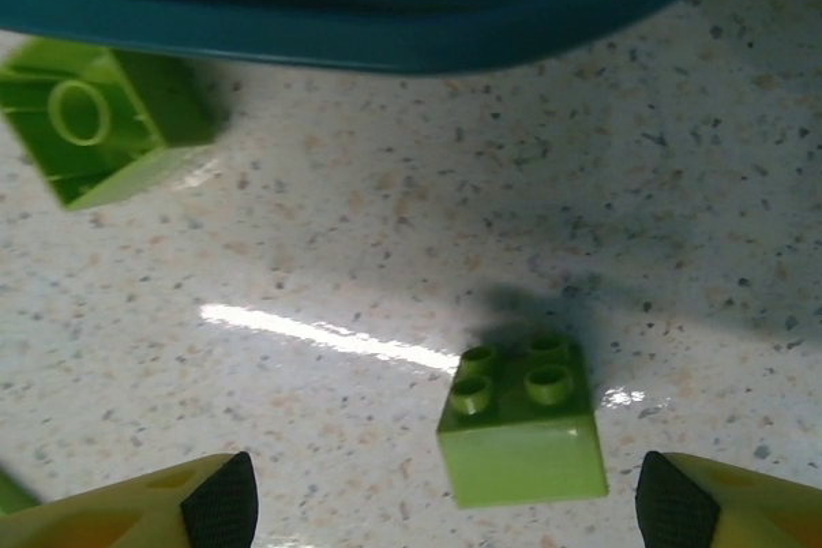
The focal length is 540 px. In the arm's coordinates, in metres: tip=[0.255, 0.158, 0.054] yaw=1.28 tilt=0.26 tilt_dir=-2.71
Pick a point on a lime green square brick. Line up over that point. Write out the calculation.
Lime green square brick: pixel (525, 421)
Going straight down, the gripper lands at: (457, 436)
Offset right in the image ≈ 0.013 m
Offset up in the image ≈ 0.005 m
Image right, in the arm's axes = (cos(yaw), sin(yaw)) = (cos(1.28), sin(1.28)) = (0.287, 0.958)
Image up, in the arm's axes = (-sin(yaw), cos(yaw)) = (-0.958, 0.287)
Move = offset right * image right + offset up * image up = 0.013 * (0.287, 0.958) + 0.005 * (-0.958, 0.287) = (-0.001, 0.014) m
New position = tip + move = (0.255, 0.158) + (-0.001, 0.014) = (0.254, 0.172) m
Length of the move = sqrt((-0.001)^2 + 0.014^2) = 0.014 m
Lined up already (within 0.02 m)? 0.014 < 0.02, so yes
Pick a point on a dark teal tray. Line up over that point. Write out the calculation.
Dark teal tray: pixel (370, 19)
Going straight down, the gripper lands at: (457, 436)
Offset right in the image ≈ -0.004 m
Offset up in the image ≈ 0.070 m
Image right, in the arm's axes = (cos(yaw), sin(yaw)) = (cos(1.28), sin(1.28)) = (0.287, 0.958)
Image up, in the arm's axes = (-sin(yaw), cos(yaw)) = (-0.958, 0.287)
Move = offset right * image right + offset up * image up = -0.004 * (0.287, 0.958) + 0.070 * (-0.958, 0.287) = (-0.068, 0.016) m
New position = tip + move = (0.255, 0.158) + (-0.068, 0.016) = (0.187, 0.174) m
Length of the move = sqrt((-0.068)^2 + 0.016^2) = 0.070 m
Lined up already (within 0.02 m)? 0.070 >= 0.02, so no
